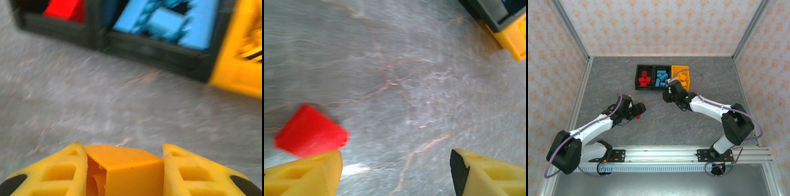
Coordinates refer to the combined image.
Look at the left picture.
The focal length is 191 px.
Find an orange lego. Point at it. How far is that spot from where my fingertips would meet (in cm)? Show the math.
Where the fingertips would meet: at (128, 154), depth ~ 9.3 cm
Orange lego: at (121, 160), depth ~ 7.6 cm
Forward = object depth - fingertip depth = 7.6 - 9.3 = -1.7 cm
Right of the fingertips ~ -0.3 cm
Down from the fingertips ~ -0.4 cm
Straight-line distance = sqrt(forward**2 + right**2 + down**2) = sqrt((-1.7)**2 + (-0.3)**2 + (-0.4)**2) = 1.8 cm
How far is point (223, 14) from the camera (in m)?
0.14
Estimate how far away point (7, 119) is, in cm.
24.2
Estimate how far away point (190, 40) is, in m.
0.18
